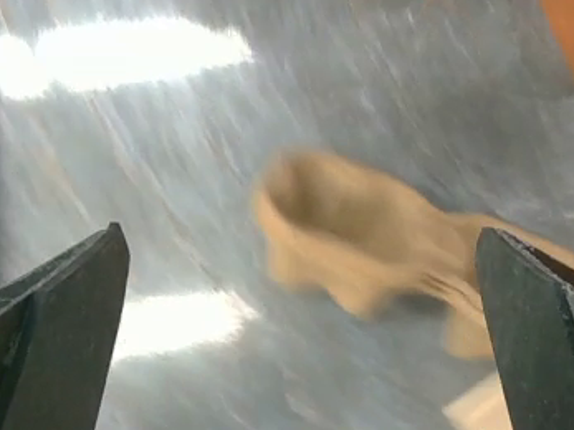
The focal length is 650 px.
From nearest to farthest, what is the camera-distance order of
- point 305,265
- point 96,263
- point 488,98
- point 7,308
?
1. point 7,308
2. point 96,263
3. point 305,265
4. point 488,98

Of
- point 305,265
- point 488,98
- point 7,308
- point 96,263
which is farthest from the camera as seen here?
point 488,98

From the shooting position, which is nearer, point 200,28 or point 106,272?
point 106,272

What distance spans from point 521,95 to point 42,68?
0.316 metres

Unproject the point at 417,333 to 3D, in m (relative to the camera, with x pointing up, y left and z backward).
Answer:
(-0.075, -0.084, -0.421)

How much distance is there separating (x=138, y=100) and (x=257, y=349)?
0.587 feet

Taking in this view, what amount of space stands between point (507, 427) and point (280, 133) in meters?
0.235

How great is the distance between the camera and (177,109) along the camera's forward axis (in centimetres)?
42.1

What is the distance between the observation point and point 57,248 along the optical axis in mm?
424

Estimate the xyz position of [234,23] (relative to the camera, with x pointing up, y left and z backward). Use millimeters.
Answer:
(126, 35, -419)

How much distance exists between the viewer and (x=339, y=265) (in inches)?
13.20

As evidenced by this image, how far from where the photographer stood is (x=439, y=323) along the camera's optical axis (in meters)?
0.421

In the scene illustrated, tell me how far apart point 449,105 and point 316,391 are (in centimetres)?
20.4

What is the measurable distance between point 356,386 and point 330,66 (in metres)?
0.207

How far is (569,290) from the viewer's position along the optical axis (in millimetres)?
106

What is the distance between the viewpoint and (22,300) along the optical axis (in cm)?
10.6

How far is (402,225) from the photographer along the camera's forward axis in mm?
390

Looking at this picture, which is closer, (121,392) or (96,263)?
(96,263)

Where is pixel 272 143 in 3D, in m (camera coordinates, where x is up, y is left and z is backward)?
(0.047, 0.009, -0.420)

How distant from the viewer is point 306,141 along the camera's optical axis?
0.419 m

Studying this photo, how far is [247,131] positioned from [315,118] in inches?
1.77

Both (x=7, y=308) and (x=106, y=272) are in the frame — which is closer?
(x=7, y=308)

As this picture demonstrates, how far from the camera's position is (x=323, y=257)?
1.101 feet
